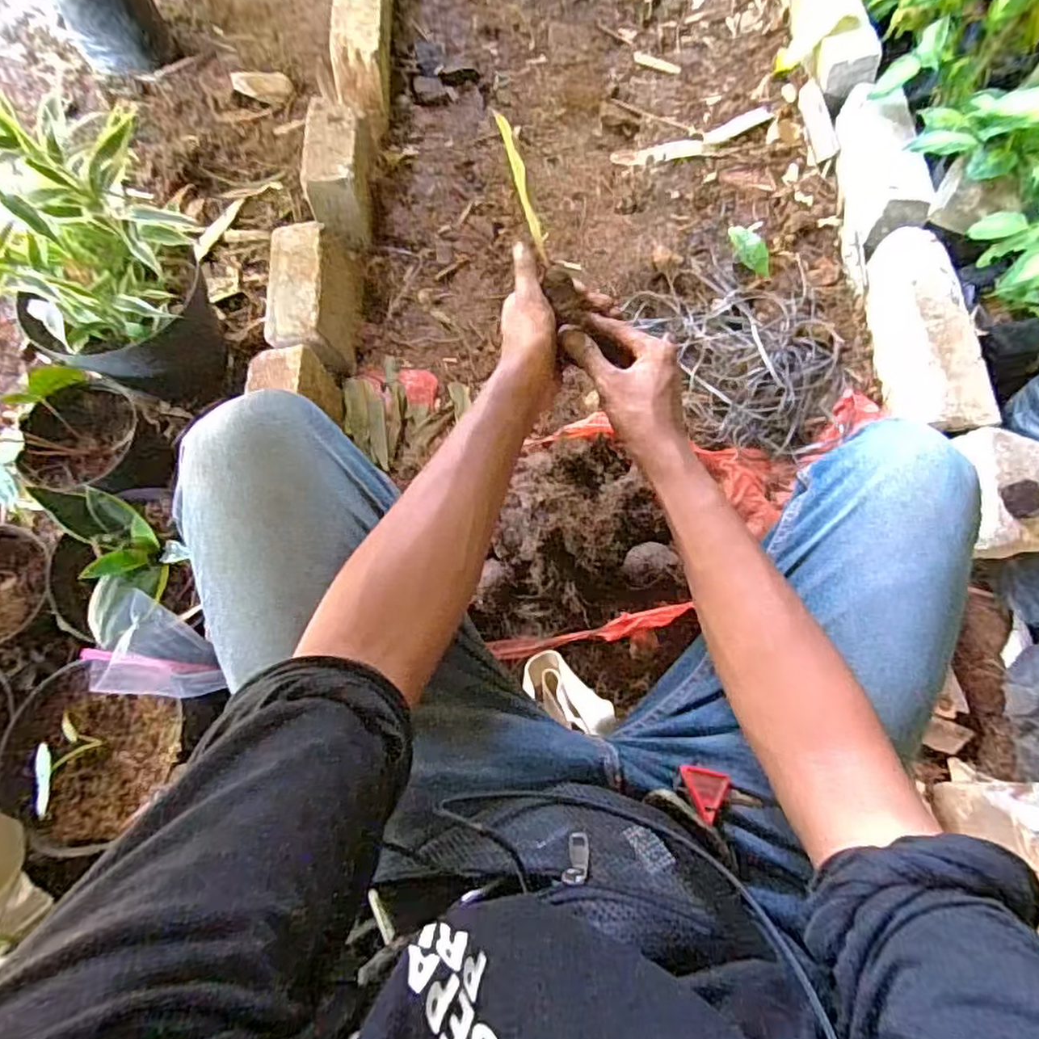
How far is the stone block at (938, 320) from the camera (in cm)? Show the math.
Endpoints: (893, 230), (951, 432)
Actual span ~ 29.5 cm
Span in pixels = sqrt((951 - 893)**2 + (432 - 230)**2) = 210 px
Focal length ~ 640 px
Depth = focal length * actual span / span in pixels = 640 * 29.5 / 210 = 89.9 cm
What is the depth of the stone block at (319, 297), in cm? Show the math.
Endpoints: (275, 229), (346, 374)
Actual span ~ 22.7 cm
Span in pixels = sqrt((346 - 275)**2 + (374 - 229)**2) = 161 px
Depth = focal length * actual span / span in pixels = 640 * 22.7 / 161 = 90.2 cm
